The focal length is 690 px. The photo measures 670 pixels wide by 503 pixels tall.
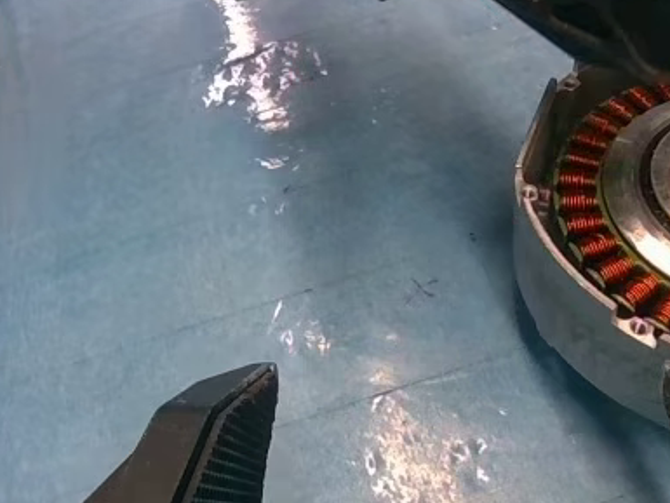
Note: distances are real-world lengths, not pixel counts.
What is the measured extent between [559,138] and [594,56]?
0.079 ft

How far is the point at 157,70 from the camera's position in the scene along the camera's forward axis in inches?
9.37

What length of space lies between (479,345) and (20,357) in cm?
10.9

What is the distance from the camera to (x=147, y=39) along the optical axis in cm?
25.1

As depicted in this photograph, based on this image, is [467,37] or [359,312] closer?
[359,312]

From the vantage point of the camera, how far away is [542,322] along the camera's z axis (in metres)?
0.13

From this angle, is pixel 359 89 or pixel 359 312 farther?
pixel 359 89

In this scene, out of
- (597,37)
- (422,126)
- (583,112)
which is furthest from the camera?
(422,126)

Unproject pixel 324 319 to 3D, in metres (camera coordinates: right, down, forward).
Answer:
(-0.002, 0.016, 0.157)

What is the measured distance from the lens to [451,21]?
0.747 feet

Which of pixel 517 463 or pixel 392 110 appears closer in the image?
pixel 517 463

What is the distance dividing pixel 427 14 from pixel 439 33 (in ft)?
0.04

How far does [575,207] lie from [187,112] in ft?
0.44

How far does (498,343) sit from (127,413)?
8.3cm

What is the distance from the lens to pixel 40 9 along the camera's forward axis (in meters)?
0.28

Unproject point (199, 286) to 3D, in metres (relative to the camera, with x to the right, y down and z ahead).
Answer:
(-0.033, 0.009, 0.171)

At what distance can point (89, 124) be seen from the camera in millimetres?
225

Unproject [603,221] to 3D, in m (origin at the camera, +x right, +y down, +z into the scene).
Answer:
(0.050, -0.006, 0.125)

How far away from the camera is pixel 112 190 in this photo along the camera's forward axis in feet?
0.66

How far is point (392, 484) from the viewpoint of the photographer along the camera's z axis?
129 millimetres

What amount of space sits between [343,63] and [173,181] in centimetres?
6.6

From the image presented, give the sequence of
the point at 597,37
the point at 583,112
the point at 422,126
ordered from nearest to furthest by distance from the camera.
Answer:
the point at 597,37 → the point at 583,112 → the point at 422,126

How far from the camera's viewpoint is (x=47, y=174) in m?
0.21
